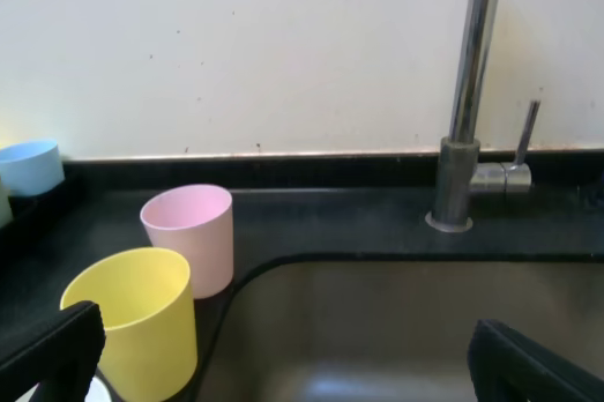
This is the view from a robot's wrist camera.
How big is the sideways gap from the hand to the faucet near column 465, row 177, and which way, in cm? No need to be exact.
17 cm to the right.
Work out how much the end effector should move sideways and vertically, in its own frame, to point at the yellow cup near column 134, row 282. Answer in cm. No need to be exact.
It's 11 cm to the left and 11 cm down in the gripper's frame.
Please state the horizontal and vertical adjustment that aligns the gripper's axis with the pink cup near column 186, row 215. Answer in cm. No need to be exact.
To center the pink cup near column 186, row 215 on the tool axis, the gripper moves 9 cm to the left and 10 cm down.
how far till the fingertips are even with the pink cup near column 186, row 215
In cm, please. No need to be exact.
22 cm in the pointing direction.
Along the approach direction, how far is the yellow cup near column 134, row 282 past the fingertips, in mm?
Something like 138 mm.
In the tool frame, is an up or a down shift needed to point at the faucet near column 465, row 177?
For pointing at the faucet near column 465, row 177, the required vertical shift in the end effector's frame is down.
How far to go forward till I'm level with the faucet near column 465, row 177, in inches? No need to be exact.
The faucet near column 465, row 177 is 11 in ahead.
